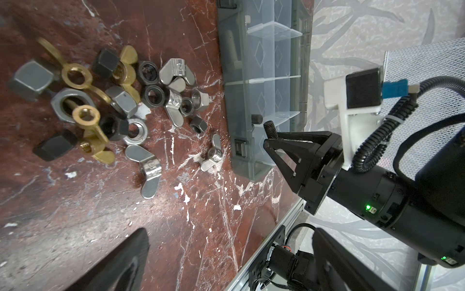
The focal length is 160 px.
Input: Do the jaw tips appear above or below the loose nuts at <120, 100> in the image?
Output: below
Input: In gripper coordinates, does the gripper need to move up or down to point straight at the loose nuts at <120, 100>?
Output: up
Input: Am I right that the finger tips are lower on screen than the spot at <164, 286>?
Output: no
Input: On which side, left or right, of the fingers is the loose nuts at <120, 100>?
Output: left
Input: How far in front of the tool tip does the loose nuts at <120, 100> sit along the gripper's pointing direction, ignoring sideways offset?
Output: 7.4 cm
